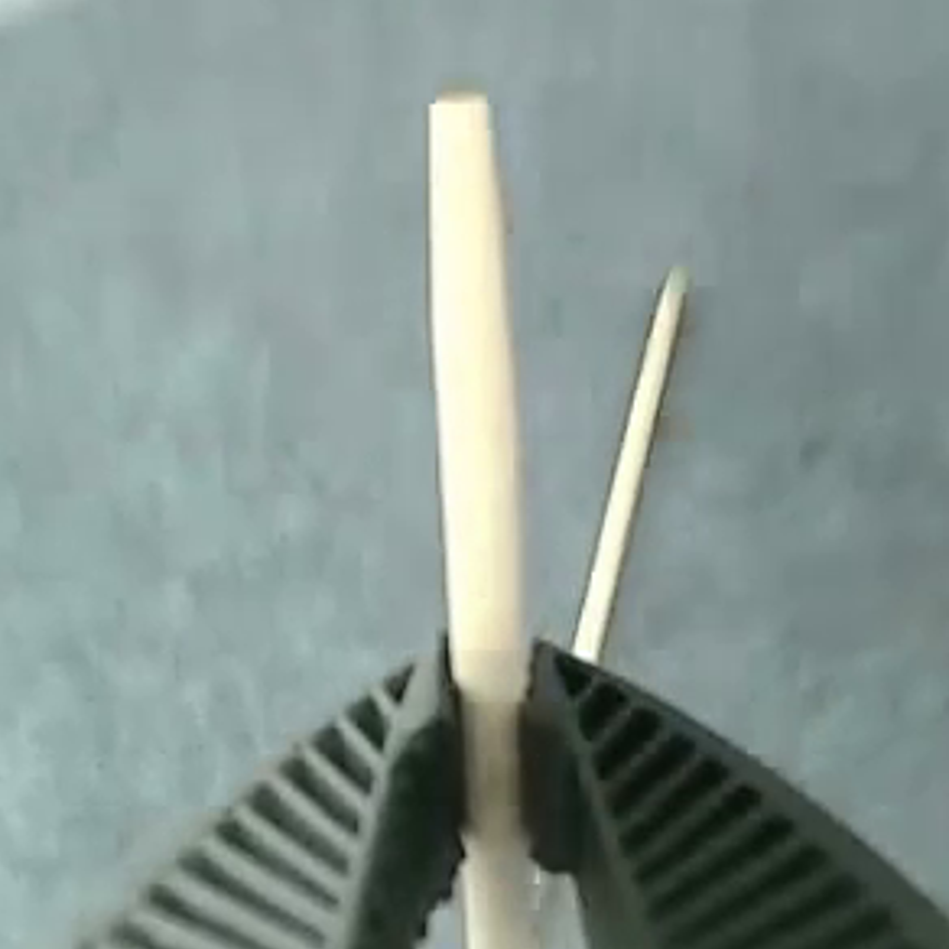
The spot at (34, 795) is 0.000 meters above the tabletop.
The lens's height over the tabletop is 0.322 meters.
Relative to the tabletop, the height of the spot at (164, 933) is 0.233 meters.
